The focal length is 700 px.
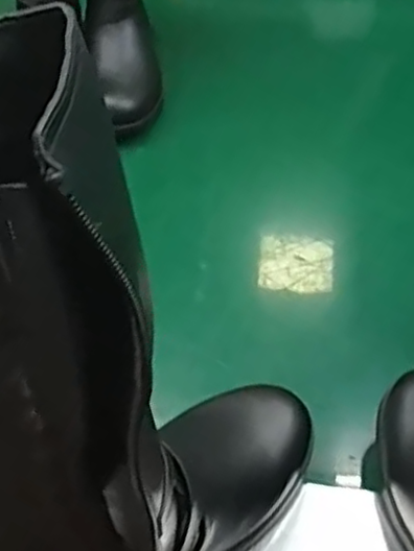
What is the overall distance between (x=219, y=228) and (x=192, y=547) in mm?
347

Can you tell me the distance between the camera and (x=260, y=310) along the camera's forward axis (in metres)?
0.593

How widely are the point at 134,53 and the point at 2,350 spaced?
63.5 centimetres

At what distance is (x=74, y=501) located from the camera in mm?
287

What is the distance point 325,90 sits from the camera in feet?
2.732

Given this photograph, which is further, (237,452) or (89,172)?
(237,452)

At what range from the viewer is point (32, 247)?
180 millimetres

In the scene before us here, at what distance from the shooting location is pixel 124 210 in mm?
256

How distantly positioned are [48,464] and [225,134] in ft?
1.890

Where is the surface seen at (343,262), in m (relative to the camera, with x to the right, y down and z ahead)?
(0.123, -0.012, 0.637)

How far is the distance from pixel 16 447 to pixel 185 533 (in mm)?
153

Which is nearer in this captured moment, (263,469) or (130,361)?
(130,361)

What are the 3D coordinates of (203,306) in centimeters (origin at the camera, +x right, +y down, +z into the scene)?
(-0.3, 2.5, 58.1)

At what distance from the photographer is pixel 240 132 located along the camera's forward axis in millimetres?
781

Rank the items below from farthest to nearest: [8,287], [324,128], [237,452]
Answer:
[324,128], [237,452], [8,287]

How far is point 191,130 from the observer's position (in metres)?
0.785

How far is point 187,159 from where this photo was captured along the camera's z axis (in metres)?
0.747

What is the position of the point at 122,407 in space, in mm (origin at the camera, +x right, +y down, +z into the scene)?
(-30, 47, 253)

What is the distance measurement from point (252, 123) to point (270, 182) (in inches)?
4.22

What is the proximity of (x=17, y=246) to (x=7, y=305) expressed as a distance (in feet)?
0.057

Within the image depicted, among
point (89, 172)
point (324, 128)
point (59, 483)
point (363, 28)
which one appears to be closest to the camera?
point (89, 172)

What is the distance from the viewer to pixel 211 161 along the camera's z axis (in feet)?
2.443

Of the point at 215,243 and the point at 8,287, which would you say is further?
the point at 215,243
